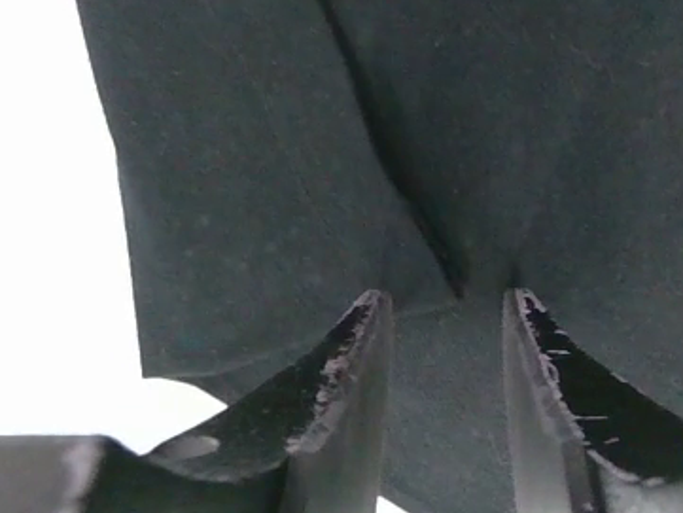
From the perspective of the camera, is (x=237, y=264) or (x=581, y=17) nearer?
(x=581, y=17)

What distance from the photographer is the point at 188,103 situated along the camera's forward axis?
16.2cm

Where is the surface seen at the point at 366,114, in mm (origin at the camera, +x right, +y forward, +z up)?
(5, 147, 29)

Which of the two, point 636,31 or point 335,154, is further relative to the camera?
point 335,154

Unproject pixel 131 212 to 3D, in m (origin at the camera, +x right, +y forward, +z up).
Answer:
(-0.049, 0.184, 0.011)

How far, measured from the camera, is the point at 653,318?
0.143 m

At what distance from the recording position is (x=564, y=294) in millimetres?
148

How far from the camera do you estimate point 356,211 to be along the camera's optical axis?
0.158 metres

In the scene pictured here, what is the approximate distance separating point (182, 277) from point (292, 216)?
38 millimetres

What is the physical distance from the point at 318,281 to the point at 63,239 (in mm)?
72

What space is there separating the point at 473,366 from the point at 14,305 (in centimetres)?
13.3

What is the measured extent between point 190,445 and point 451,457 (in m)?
0.117

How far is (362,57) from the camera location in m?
0.141

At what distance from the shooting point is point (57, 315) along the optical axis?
0.217 m

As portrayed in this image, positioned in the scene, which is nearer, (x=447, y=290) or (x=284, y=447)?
(x=284, y=447)

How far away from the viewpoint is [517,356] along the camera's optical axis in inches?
4.57

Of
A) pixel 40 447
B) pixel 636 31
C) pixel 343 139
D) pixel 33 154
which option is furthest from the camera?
pixel 33 154

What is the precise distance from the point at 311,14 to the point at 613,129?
6.1cm

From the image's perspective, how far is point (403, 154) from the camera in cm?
14.8

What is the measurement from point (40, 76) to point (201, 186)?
0.142 feet

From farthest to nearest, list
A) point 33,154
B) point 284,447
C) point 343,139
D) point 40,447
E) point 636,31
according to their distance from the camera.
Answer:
point 33,154, point 343,139, point 636,31, point 284,447, point 40,447

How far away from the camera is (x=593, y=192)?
0.441 feet

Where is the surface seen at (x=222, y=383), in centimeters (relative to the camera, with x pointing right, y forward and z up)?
(-3.1, 20.3, -3.3)
